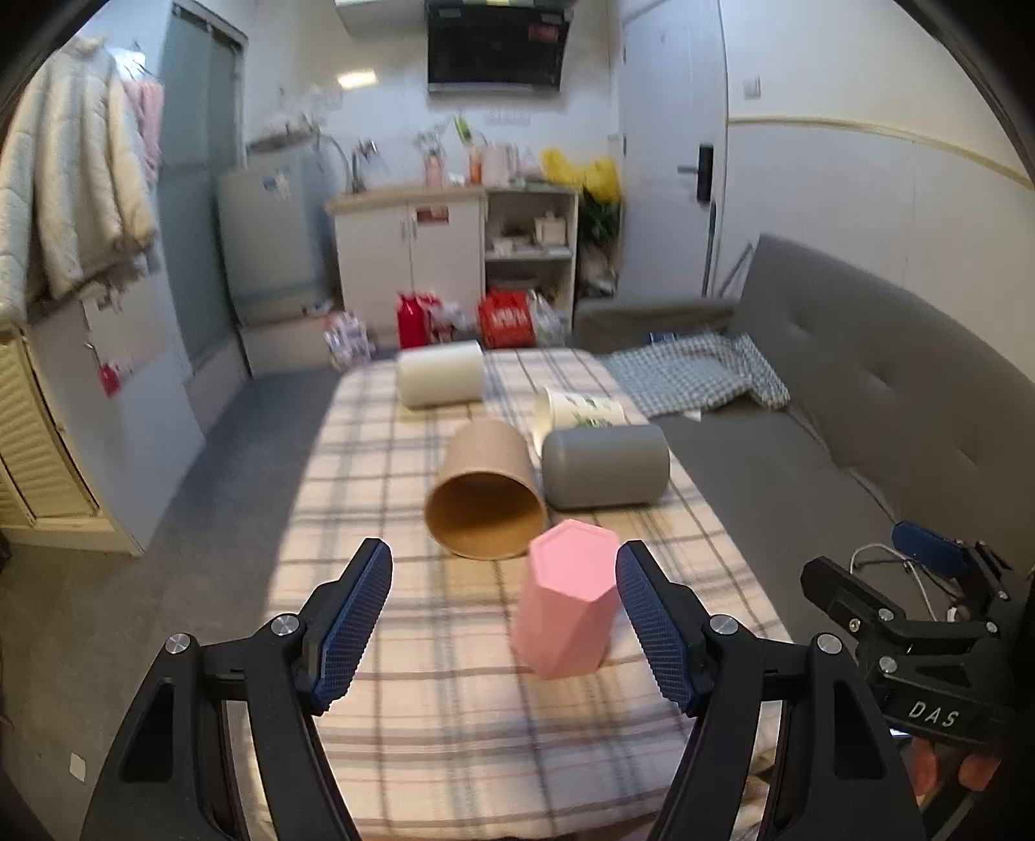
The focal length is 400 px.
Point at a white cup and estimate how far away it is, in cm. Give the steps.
Pixel: (443, 382)
Edges: (396, 380), (485, 369)
Size in pixels = √((485 - 396)² + (380 - 369)²) = 90 px
Actual size ≈ 10.6 cm
Depth = focal length · actual size / size in pixels = 400 · 10.6 / 90 = 47.1 cm
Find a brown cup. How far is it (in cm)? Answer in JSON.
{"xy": [485, 499], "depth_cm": 35.8}
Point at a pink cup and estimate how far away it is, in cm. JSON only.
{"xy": [566, 609], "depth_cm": 18.0}
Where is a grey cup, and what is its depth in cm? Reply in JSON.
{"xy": [605, 469], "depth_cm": 31.6}
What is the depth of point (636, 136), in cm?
154.3
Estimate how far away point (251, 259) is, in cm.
145.7
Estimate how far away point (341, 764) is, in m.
0.166
